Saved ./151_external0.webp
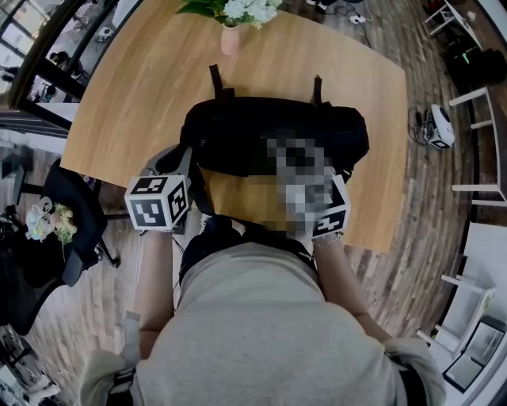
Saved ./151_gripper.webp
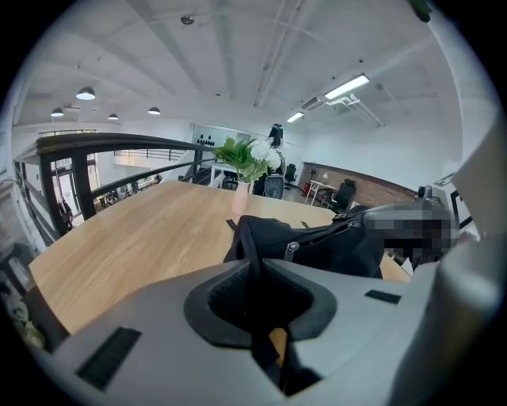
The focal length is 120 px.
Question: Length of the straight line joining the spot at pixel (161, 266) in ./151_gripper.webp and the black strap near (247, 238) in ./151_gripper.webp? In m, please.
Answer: about 0.2 metres

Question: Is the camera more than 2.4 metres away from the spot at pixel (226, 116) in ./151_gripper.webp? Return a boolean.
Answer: true

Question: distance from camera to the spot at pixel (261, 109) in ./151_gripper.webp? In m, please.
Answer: about 4.6 metres

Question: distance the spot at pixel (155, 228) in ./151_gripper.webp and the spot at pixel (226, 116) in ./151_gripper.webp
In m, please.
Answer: about 6.0 metres

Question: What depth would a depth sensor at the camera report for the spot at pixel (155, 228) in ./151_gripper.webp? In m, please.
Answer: about 0.3 metres

